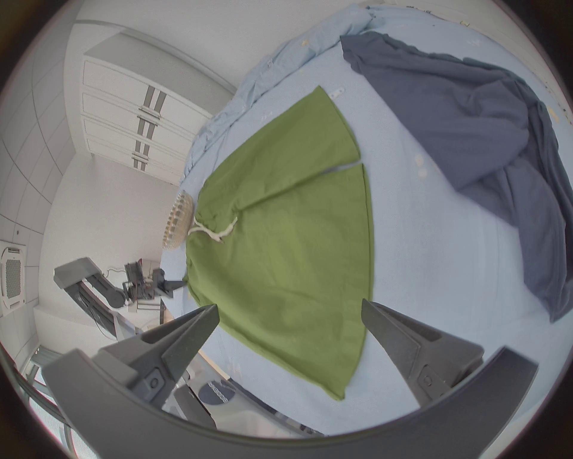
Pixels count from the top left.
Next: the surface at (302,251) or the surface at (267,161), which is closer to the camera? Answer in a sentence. The surface at (302,251) is closer to the camera.
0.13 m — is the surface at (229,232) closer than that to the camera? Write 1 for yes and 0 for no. 0
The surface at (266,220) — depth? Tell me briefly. 0.259 m.
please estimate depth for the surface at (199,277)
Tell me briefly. About 0.306 m.
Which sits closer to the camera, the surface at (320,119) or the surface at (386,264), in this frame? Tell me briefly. Going with the surface at (386,264).
